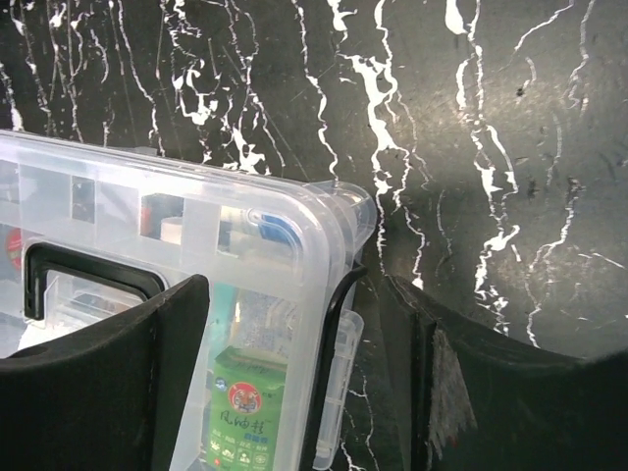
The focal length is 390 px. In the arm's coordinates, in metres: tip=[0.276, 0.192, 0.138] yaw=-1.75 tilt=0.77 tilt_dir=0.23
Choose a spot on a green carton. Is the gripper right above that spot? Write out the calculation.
Green carton: at (249, 375)
Spot straight below the gripper: (293, 282)
Gap right in the picture ≈ -0.019 m
Gap up in the picture ≈ -0.042 m
Picture right, in the arm's axes = (cos(yaw), sin(yaw)) = (cos(-1.75), sin(-1.75)) = (-0.178, -0.984)
Picture up, in the arm's axes = (-sin(yaw), cos(yaw)) = (0.984, -0.178)
Move = gap right × picture right + gap up × picture up = -0.019 × (-0.178, -0.984) + (-0.042) × (0.984, -0.178) = (-0.038, 0.026) m
New position = tip + move = (0.276, 0.192) + (-0.038, 0.026) = (0.238, 0.218) m
Length of the move = √((-0.038)² + 0.026²) = 0.046 m
Lined up (within 0.02 m)? 0.046 ≥ 0.02, so no
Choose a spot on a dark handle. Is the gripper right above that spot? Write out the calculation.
Dark handle: at (44, 257)
Spot straight below the gripper: (293, 282)
Gap right in the picture ≈ -0.119 m
Gap up in the picture ≈ 0.002 m
Picture right, in the arm's axes = (cos(yaw), sin(yaw)) = (cos(-1.75), sin(-1.75)) = (-0.178, -0.984)
Picture up, in the arm's axes = (-sin(yaw), cos(yaw)) = (0.984, -0.178)
Move = gap right × picture right + gap up × picture up = -0.119 × (-0.178, -0.984) + 0.002 × (0.984, -0.178) = (0.023, 0.117) m
New position = tip + move = (0.276, 0.192) + (0.023, 0.117) = (0.299, 0.309) m
Length of the move = √(0.023² + 0.117²) = 0.119 m
Lined up (within 0.02 m)? 0.119 ≥ 0.02, so no
